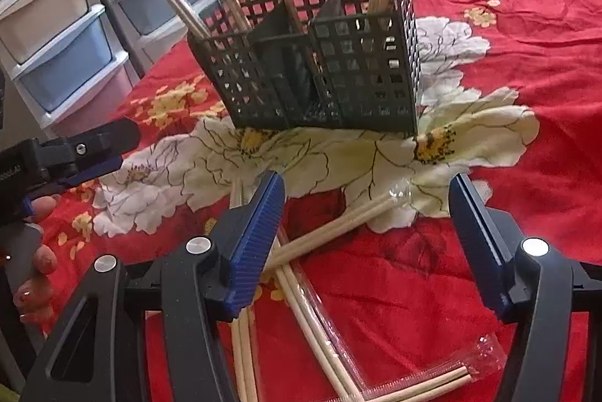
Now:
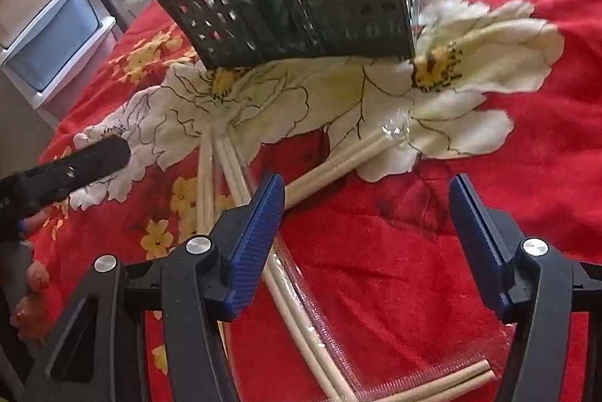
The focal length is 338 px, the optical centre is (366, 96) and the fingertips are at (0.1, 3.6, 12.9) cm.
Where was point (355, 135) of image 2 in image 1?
[367, 196]
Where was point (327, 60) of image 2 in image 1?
[345, 132]
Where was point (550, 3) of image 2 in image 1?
[533, 90]
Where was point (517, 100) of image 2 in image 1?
[497, 173]
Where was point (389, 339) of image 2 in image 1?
[390, 351]
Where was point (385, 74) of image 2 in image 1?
[392, 148]
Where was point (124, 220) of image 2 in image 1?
[155, 251]
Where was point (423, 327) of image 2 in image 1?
[417, 342]
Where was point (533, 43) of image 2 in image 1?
[513, 127]
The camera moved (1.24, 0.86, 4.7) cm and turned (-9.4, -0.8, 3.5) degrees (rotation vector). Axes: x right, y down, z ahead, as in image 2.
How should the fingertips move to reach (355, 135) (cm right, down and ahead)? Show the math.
Match in image 1: (367, 196)
Lens distortion: small
Corrected for the turn = (367, 196) rotated by (9.4, 0.8, -3.5) degrees = (376, 138)
Disparity in x = 376 − 355 = 21 px
Pixels from centre = 376 − 366 = 10 px
Depth = (focal length × move right − pixels from centre × move ahead) ÷ disparity = (338 × 1.24 − 10 × 4.7) ÷ 21 = (419.12 − 47) ÷ 21 = 372.12 ÷ 21 = 17.7 cm
Right of the camera = (x − centre x) × depth ÷ focal length = (355 − 366) × 17.7 ÷ 338 = -0.6 cm
Down from the camera = (y − centre y) × depth ÷ focal length = (135 − 96) × 17.7 ÷ 338 = 2.0 cm
From the fingertips = (right, down, depth) − fingertips = (-0.6, 2.0, 17.7) − (0.1, 3.6, 12.9) = (-0.7, -1.6, 4.8) cm
Between the fingers? no
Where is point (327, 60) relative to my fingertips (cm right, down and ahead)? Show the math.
Match in image 1: (345, 132)
Lens distortion: small
Corrected for the turn = (345, 132) rotated by (9.4, 0.8, -3.5) degrees = (350, 77)
Disparity in x = 350 − 327 = 23 px
Pixels from centre = 350 − 366 = -16 px
Depth = (focal length × move right − pixels from centre × move ahead) ÷ disparity = (338 × 1.24 − (-16) × 4.7) ÷ 23 = (419.12 − (-75.2)) ÷ 23 = 494.32 ÷ 23 = 21.5 cm
Right of the camera = (x − centre x) × depth ÷ focal length = (327 − 366) × 21.5 ÷ 338 = -2.5 cm
Down from the camera = (y − centre y) × depth ÷ focal length = (60 − 96) × 21.5 ÷ 338 = -2.3 cm
From the fingertips = (right, down, depth) − fingertips = (-2.5, -2.3, 21.5) − (0.1, 3.6, 12.9) = (-2.6, -5.9, 8.6) cm
Between the fingers? no
